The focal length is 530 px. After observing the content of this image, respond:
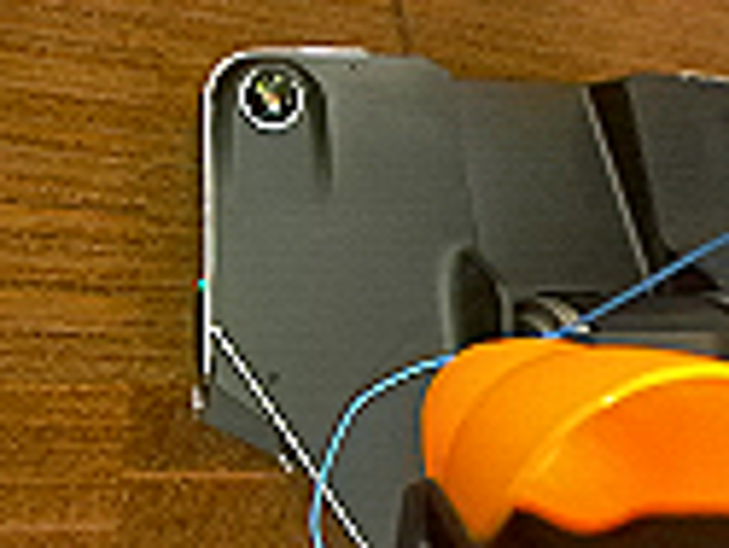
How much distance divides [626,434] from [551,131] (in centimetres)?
46.3

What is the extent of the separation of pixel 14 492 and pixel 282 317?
17.13 inches

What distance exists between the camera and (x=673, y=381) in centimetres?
13.6

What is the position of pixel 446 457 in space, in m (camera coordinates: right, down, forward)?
(0.022, 0.050, 0.145)

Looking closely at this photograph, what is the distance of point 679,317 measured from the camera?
0.43 metres

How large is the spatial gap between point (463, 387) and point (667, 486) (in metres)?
0.07

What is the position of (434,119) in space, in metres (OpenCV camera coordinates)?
(0.064, -0.142, 0.488)

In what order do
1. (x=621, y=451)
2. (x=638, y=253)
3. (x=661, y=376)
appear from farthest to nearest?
(x=638, y=253)
(x=621, y=451)
(x=661, y=376)

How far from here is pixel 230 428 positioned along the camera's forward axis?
1.330 feet

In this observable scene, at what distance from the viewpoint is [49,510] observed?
0.65m

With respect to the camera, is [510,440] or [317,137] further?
[317,137]

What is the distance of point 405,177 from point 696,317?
0.26m

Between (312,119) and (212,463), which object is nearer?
(312,119)

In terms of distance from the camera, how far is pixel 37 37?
62.5 cm

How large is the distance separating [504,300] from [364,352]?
5.01 inches

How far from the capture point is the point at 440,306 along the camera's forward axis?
1.454 feet

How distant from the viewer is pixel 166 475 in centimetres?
68.2

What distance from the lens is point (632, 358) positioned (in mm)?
134

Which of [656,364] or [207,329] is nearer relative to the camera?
[656,364]

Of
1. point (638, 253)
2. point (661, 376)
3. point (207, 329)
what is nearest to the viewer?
point (661, 376)

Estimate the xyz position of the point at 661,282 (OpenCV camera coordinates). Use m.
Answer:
(0.286, 0.008, 0.518)

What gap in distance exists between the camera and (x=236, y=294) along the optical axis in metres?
0.41

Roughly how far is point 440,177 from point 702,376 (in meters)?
0.36
